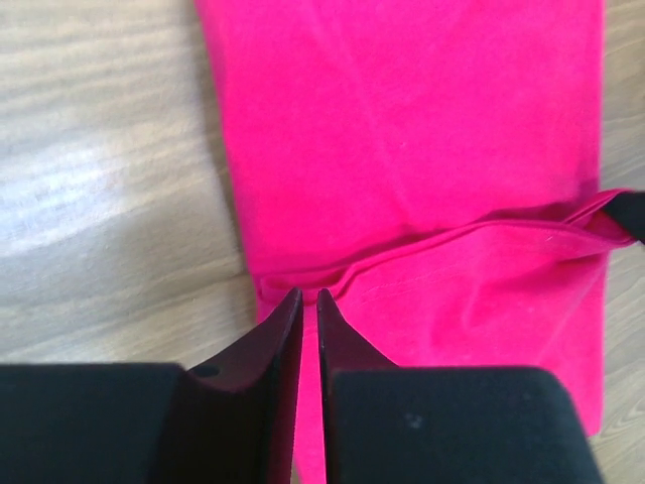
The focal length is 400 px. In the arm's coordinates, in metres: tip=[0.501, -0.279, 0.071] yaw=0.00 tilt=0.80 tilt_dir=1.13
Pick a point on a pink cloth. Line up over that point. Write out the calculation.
Pink cloth: at (410, 140)
Going straight down, the gripper lands at: (281, 276)
Offset right in the picture ≈ 0.068 m
Offset up in the picture ≈ 0.063 m
Picture right, in the arm's axes = (cos(yaw), sin(yaw)) = (cos(0.00), sin(0.00)) = (1.000, 0.000)
Picture up, in the arm's axes = (-sin(yaw), cos(yaw)) = (0.000, 1.000)
Move = offset right × picture right + offset up × picture up = 0.068 × (1.000, 0.000) + 0.063 × (0.000, 1.000) = (0.068, 0.063) m
Target = tip + move = (0.501, -0.279) + (0.068, 0.063) = (0.569, -0.216) m
Length of the move = √(0.068² + 0.063²) = 0.093 m
Lined up to begin with (within 0.02 m)? 0.093 ≥ 0.02, so no
